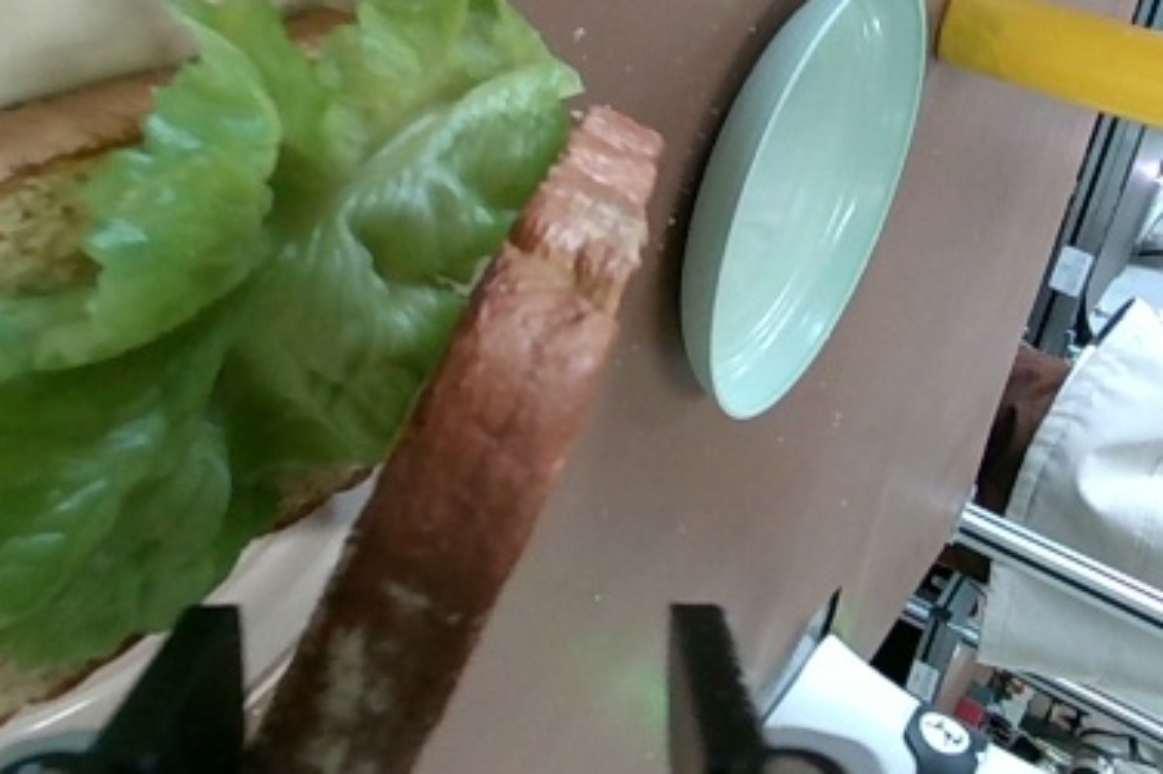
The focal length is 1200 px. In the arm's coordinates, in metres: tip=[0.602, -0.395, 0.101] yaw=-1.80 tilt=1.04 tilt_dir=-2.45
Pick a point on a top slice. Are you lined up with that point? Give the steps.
Top slice: at (458, 507)
Going straight down, the gripper lands at: (137, 453)
Error right in the picture: about 0.006 m
Error up in the picture: about 0.026 m, after correcting for the viewing angle (in raw pixels, the point is below the landing spot)
Picture right, in the arm's axes = (cos(yaw), sin(yaw)) = (cos(-1.80), sin(-1.80)) = (-0.227, -0.974)
Picture up, in the arm's axes = (-sin(yaw), cos(yaw)) = (0.974, -0.227)
Move = error right * picture right + error up * picture up = 0.006 * (-0.227, -0.974) + 0.026 * (0.974, -0.227) = (0.024, -0.012) m
Goal = tip + move = (0.602, -0.395) + (0.024, -0.012) = (0.626, -0.407) m
Distance to move = sqrt(0.024^2 + (-0.012)^2) = 0.027 m
Lined up (within 0.02 m)? 0.027 >= 0.02, so no
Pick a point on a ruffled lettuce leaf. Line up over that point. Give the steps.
Ruffled lettuce leaf: at (198, 322)
Going straight down, the gripper lands at: (137, 453)
Error right in the picture: about 0.019 m
Error up in the picture: about 0.014 m
Picture right, in the arm's axes = (cos(yaw), sin(yaw)) = (cos(-1.80), sin(-1.80)) = (-0.227, -0.974)
Picture up, in the arm's axes = (-sin(yaw), cos(yaw)) = (0.974, -0.227)
Move = error right * picture right + error up * picture up = 0.019 * (-0.227, -0.974) + 0.014 * (0.974, -0.227) = (0.009, -0.022) m
Goal = tip + move = (0.602, -0.395) + (0.009, -0.022) = (0.611, -0.417) m
Distance to move = sqrt(0.009^2 + (-0.022)^2) = 0.024 m
Already lined up (within 0.02 m)? 0.024 >= 0.02, so no
